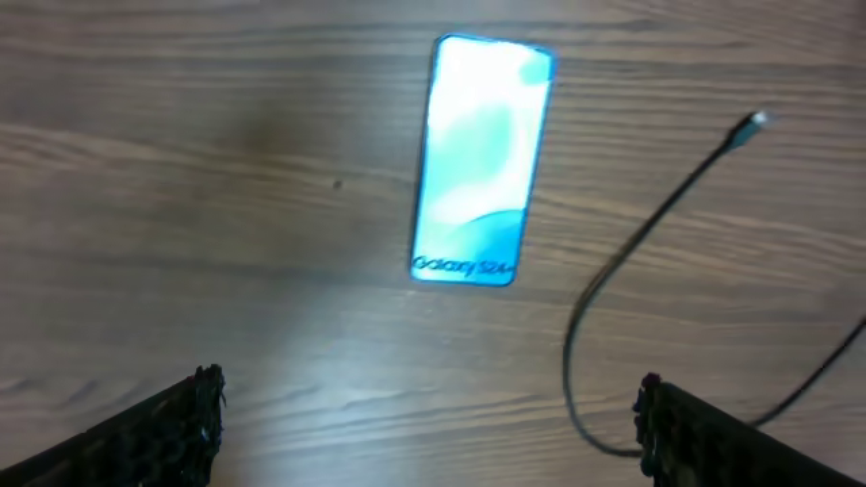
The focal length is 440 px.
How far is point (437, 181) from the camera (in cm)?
28.4
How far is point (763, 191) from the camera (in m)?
0.333
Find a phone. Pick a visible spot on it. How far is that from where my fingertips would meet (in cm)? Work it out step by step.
Where the fingertips would meet: pixel (430, 400), depth ≈ 9.5 cm
Phone: pixel (491, 79), depth ≈ 26.7 cm
Forward = object depth - fingertip depth = 26.7 - 9.5 = 17.2 cm
Right of the fingertips ≈ 3.6 cm
Down from the fingertips ≈ -13.4 cm
Total distance = √(forward² + right² + down²) = √(17.2² + 3.6² + (-13.4)²) = 22.1 cm
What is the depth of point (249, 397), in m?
0.312
